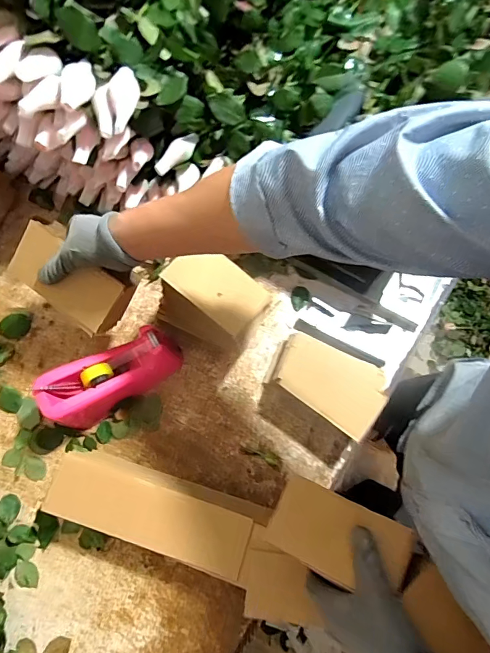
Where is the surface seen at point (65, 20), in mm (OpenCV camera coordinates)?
(-207, -352, 482)

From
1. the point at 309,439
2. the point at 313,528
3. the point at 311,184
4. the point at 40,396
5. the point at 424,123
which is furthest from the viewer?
the point at 309,439

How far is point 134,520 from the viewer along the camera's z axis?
51.7 cm

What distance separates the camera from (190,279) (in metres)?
0.554

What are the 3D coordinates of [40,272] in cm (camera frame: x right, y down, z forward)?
(-25.7, -6.6, 50.7)

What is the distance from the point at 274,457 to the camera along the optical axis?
61.4 centimetres

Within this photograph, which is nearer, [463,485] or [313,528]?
[463,485]

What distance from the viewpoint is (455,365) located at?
2.008 ft

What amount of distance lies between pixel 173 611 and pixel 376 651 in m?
0.312

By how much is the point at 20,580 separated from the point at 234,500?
13.00 inches

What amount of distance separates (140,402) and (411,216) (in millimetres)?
500

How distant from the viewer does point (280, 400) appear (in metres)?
0.644

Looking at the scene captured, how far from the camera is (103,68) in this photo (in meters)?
0.515

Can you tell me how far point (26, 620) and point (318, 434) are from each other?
1.628 ft

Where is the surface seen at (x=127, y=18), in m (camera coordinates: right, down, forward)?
(-0.150, -0.393, 0.536)

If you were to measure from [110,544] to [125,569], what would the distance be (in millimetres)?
43

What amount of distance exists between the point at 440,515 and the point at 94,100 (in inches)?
23.45

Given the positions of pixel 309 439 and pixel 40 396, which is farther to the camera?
pixel 309 439

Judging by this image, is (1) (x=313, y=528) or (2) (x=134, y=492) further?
(2) (x=134, y=492)

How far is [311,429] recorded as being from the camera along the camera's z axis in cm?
63.0

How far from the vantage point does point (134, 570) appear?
567 mm

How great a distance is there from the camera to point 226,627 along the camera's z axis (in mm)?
540

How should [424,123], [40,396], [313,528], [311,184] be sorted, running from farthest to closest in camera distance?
[40,396], [313,528], [311,184], [424,123]
